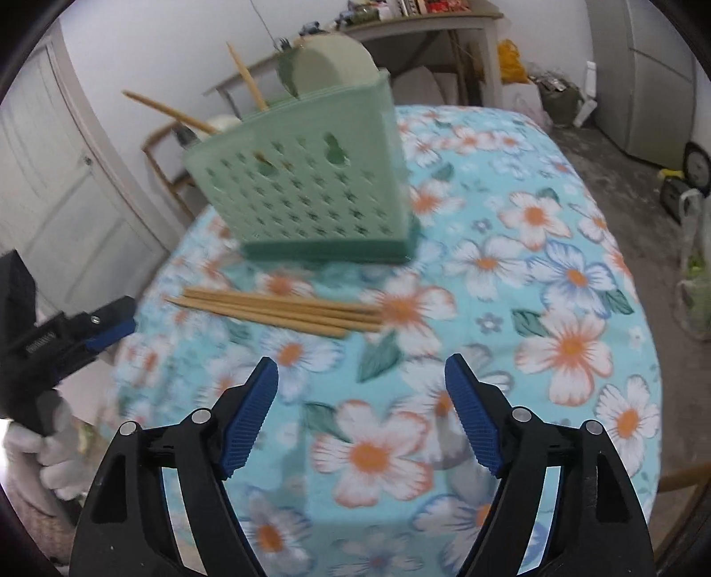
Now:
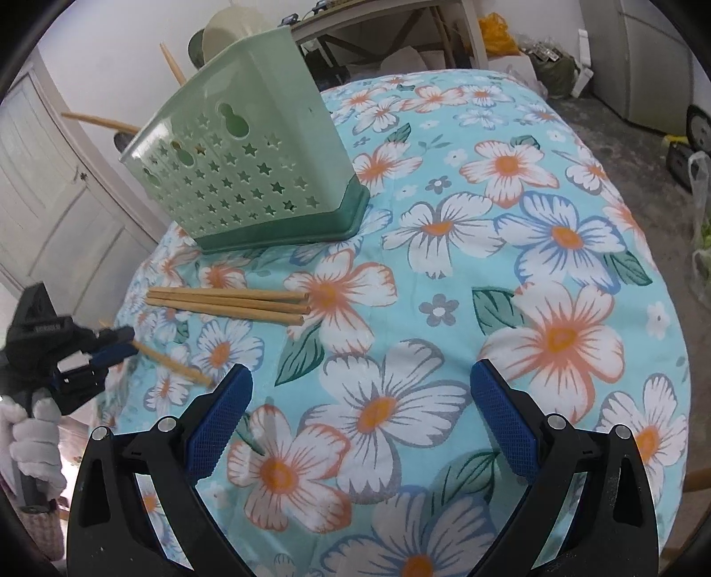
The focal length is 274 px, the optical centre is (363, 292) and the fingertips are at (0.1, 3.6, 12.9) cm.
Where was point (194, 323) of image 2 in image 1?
[255, 325]
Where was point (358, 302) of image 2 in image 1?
[428, 316]
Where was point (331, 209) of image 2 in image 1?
[401, 239]
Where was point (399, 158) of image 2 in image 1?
[445, 196]
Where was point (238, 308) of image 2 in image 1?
[313, 316]
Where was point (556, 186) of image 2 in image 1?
[570, 236]
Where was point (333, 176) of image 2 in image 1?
[405, 212]
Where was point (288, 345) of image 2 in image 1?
[368, 350]
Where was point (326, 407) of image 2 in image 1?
[408, 398]
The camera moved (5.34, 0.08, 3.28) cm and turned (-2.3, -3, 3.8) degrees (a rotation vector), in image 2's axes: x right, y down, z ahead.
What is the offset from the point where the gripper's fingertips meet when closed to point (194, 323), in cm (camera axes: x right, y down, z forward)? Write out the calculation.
In image 1: (255, 325)
Lens distortion: too large to triangulate
Depth ≈ 17.6 cm
Right of the camera ≈ -12.7 cm
Down from the camera ≈ 2.3 cm
From the fingertips = (right, down, depth) - fingertips = (-12.7, 2.3, 17.6) - (0.1, 3.6, 12.9) = (-12.8, -1.3, 4.7) cm
Between the fingers? no
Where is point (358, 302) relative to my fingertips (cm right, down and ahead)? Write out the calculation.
In image 1: (428, 316)
Lens distortion: small
With the camera's turn undone = (428, 316) rotated by (2.3, 3, -3.8) degrees = (444, 300)
Disparity in x = 444 - 358 = 86 px
Pixels from centre = 444 - 363 = 81 px
Depth = (focal length * move right - pixels from centre * move ahead) / disparity = (274 * 5.34 - 81 * 3.28) / 86 = (1463.16 - 265.68) / 86 = 1197.48 / 86 = 13.9 cm
Right of the camera = (x - centre x) * depth / focal length = (358 - 363) * 13.9 / 274 = -0.3 cm
Down from the camera = (y - centre y) * depth / focal length = (302 - 292) * 13.9 / 274 = 0.5 cm
From the fingertips = (right, down, depth) - fingertips = (-0.3, 0.5, 13.9) - (0.1, 3.6, 12.9) = (-0.4, -3.1, 1.0) cm
Between the fingers? no
